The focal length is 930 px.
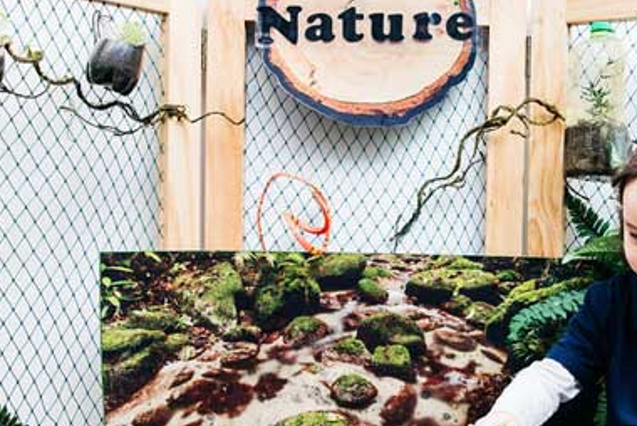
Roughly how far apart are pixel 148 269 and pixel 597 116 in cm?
107

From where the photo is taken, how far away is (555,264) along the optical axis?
192 cm

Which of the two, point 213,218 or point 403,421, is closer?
point 403,421

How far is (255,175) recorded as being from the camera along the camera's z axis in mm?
2498

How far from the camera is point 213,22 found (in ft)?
7.71

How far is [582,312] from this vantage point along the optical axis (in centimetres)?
170

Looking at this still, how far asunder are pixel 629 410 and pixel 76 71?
1.59m

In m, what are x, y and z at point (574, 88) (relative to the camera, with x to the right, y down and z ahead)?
(0.61, -0.30, 2.19)

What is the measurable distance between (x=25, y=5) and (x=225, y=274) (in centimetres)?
89

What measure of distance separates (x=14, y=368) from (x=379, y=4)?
126 cm

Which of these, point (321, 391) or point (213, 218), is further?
point (213, 218)

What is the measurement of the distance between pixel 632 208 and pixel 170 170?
1227mm

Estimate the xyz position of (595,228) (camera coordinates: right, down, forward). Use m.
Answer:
(0.62, 0.03, 2.01)

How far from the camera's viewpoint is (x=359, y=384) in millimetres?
1938

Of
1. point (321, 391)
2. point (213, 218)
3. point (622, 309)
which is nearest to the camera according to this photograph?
point (622, 309)

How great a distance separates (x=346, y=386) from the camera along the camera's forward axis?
6.38ft

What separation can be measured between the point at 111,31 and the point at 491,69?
35.2 inches

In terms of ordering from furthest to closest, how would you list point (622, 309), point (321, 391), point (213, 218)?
point (213, 218) → point (321, 391) → point (622, 309)

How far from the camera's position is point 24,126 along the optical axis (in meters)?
2.40

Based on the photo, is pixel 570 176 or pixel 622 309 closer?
pixel 622 309

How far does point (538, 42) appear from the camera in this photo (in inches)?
87.6

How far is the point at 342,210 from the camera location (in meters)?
2.50

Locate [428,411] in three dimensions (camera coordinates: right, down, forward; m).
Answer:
(0.23, 0.42, 1.92)
